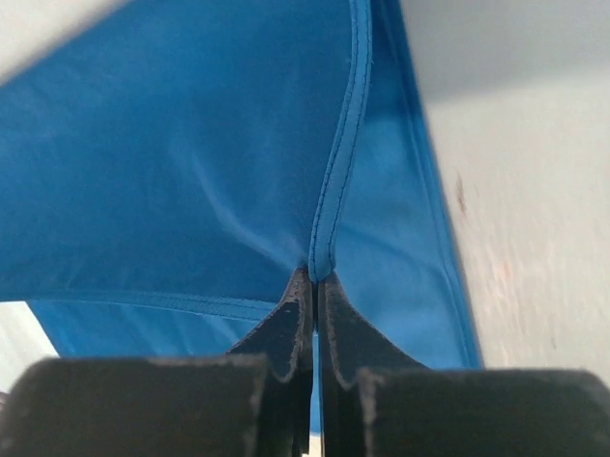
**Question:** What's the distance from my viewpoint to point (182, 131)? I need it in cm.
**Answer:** Approximately 24.5 cm

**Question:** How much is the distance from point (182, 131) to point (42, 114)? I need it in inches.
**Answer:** Approximately 5.2 in

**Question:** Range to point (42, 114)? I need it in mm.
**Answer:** Approximately 303 mm

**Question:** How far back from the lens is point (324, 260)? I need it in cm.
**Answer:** Approximately 13.8 cm

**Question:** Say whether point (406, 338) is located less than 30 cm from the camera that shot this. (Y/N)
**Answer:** Y

